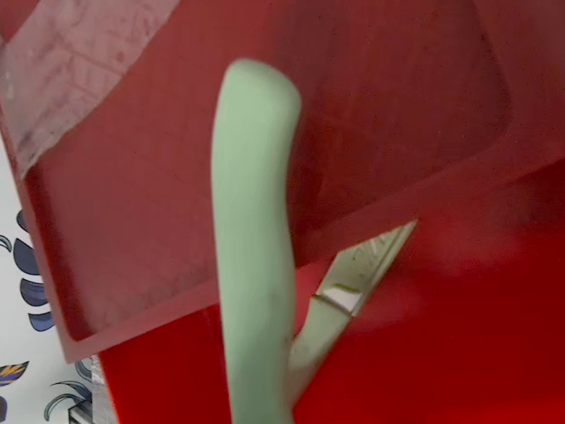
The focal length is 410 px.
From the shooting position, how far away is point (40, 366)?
57.7 centimetres

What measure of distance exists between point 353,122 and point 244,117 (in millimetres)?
24

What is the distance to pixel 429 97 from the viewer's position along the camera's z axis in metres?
0.081

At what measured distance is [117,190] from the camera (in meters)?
0.142

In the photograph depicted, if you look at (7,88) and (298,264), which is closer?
(298,264)

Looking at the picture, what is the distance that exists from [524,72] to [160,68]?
97 millimetres

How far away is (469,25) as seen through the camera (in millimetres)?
76

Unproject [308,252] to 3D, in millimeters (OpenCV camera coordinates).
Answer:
(6, 9, 94)

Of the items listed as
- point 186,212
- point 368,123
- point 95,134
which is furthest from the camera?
point 95,134

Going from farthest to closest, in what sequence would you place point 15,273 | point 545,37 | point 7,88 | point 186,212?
point 15,273 → point 7,88 → point 186,212 → point 545,37

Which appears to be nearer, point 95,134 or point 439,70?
point 439,70

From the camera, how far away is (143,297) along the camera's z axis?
136 mm

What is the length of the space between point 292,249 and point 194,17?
0.216ft

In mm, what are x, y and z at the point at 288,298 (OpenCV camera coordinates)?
(1, 18, 87)

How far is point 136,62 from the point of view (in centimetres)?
13.2

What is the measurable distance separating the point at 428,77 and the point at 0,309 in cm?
61.3

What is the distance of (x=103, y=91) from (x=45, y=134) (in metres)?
0.042

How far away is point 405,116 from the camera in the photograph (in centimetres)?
8.4

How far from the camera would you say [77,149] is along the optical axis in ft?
0.510

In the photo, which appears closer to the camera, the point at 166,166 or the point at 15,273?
the point at 166,166

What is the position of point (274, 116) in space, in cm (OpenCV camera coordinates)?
(-0.1, -1.7, 8.2)

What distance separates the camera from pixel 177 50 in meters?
0.121

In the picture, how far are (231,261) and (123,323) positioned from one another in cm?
7.6
